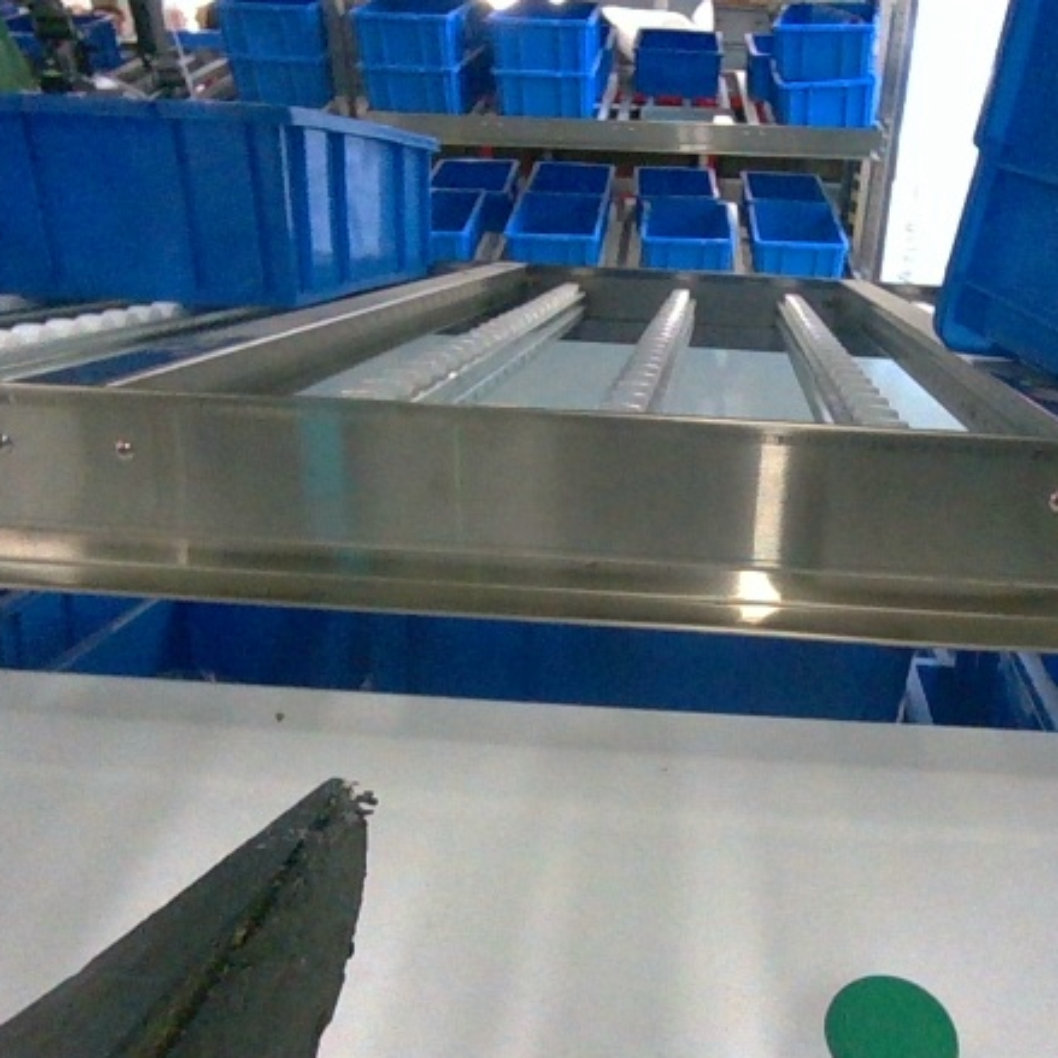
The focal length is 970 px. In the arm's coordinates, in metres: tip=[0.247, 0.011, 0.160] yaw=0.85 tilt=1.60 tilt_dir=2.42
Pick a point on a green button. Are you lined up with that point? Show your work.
Green button: at (892, 1039)
Going straight down, the gripper lands: below the image
Offset right in the image ≈ 0.056 m
Offset up in the image ≈ 0.101 m
Image right, in the arm's axes = (cos(yaw), sin(yaw)) = (cos(0.85), sin(0.85)) = (0.660, 0.751)
Image up, in the arm's axes = (-sin(yaw), cos(yaw)) = (-0.751, 0.660)
Move = offset right × image right + offset up × image up = 0.056 × (0.660, 0.751) + 0.101 × (-0.751, 0.660) = (-0.039, 0.109) m
New position = tip + move = (0.247, 0.011) + (-0.039, 0.109) = (0.208, 0.120) m
Distance to move = √((-0.039)² + 0.109²) = 0.116 m
Lined up (within 0.02 m)? 0.116 ≥ 0.02, so no
